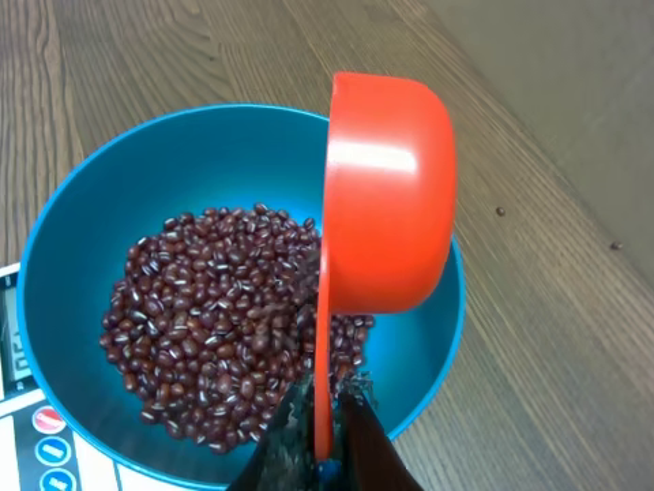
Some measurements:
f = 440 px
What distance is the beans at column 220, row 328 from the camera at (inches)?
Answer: 7.9 inches.
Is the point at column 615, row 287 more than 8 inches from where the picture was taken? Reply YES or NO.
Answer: YES.
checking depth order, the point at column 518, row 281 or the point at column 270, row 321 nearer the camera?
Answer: The point at column 270, row 321.
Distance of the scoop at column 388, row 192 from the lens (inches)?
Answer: 3.5 inches.
